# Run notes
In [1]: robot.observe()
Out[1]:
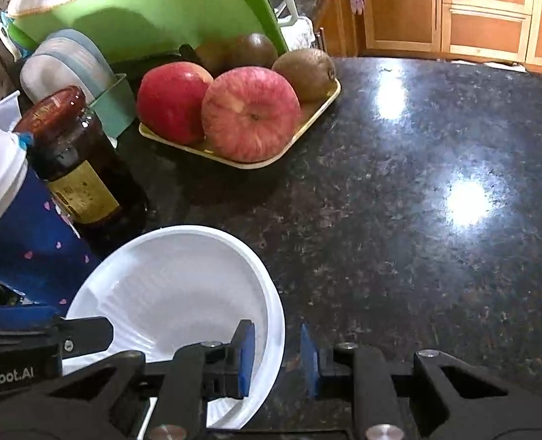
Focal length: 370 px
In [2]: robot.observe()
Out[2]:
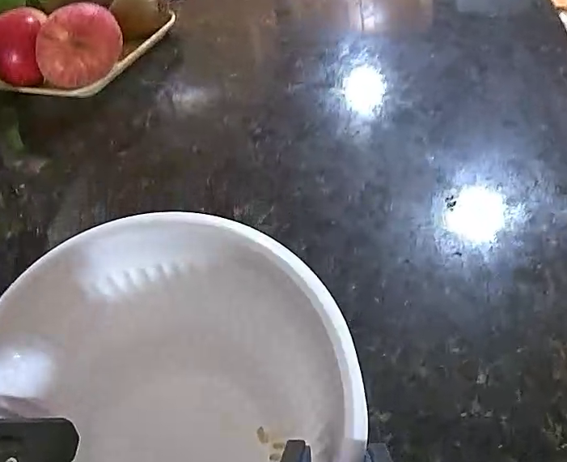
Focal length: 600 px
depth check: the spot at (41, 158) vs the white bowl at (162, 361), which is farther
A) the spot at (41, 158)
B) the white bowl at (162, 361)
A
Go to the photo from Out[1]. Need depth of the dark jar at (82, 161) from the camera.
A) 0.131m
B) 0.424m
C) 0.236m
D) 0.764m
C
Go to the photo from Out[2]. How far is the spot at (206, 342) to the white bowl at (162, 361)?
0.017m
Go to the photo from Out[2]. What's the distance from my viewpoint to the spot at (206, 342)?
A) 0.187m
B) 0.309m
A
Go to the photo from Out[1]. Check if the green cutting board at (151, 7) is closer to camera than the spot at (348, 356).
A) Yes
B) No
B
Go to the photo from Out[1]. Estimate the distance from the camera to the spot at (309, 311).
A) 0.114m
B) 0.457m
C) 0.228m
C
